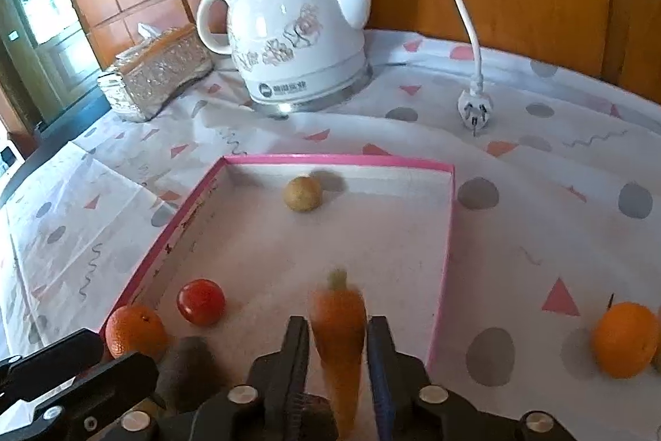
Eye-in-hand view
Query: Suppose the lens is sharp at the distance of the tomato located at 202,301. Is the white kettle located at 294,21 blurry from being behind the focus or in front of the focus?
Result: behind the focus
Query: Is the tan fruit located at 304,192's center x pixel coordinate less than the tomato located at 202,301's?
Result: no
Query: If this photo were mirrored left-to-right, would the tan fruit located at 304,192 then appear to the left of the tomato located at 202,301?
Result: yes
